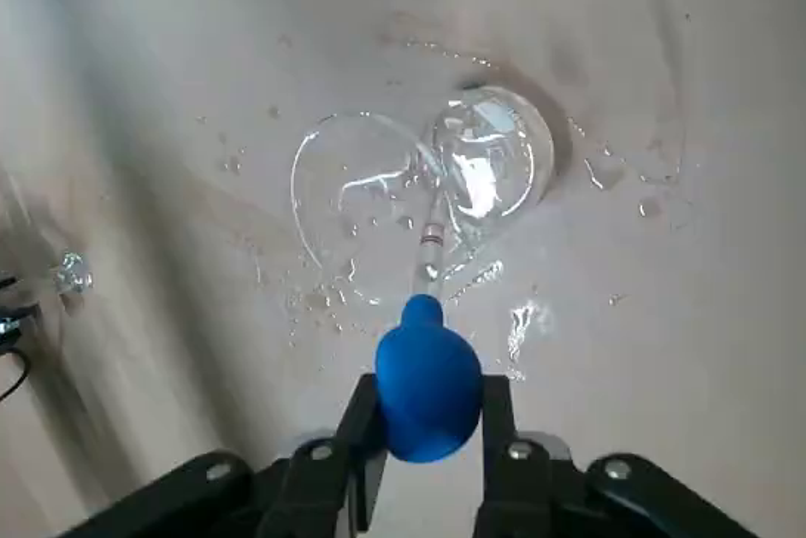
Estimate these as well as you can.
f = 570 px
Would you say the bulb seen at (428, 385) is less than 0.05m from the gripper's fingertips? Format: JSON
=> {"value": true}
